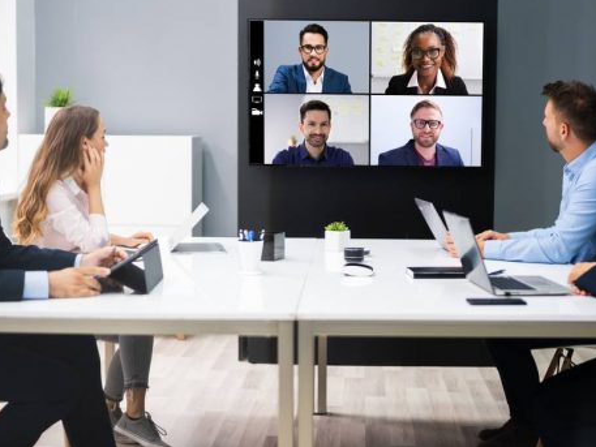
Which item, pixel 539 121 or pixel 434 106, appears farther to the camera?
pixel 539 121

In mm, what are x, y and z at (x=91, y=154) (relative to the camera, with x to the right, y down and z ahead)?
(-744, -249, 3772)

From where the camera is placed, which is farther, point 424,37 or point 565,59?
point 565,59

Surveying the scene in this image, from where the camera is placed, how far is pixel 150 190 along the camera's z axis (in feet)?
20.6

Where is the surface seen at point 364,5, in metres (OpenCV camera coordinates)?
(0.35, -1.16, 5.57)

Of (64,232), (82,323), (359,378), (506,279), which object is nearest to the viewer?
(82,323)

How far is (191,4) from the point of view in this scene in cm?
667

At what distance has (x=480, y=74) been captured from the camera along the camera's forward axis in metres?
5.61

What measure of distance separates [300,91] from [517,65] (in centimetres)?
171

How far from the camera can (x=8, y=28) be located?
21.1ft

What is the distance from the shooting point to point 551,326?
104 inches

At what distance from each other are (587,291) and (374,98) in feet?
9.50

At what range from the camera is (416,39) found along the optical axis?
5597mm

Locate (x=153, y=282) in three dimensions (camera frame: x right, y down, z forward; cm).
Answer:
(-42, 17, 300)

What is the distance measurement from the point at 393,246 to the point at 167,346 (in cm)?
219

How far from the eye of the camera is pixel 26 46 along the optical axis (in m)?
6.60

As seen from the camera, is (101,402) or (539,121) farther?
(539,121)

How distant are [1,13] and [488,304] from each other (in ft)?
15.0

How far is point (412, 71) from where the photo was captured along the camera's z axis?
564cm

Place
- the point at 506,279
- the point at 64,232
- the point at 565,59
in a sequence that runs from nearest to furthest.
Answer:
the point at 506,279 < the point at 64,232 < the point at 565,59

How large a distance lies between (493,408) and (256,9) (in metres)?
2.45

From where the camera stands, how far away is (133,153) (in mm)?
6279

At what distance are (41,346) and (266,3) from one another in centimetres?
294
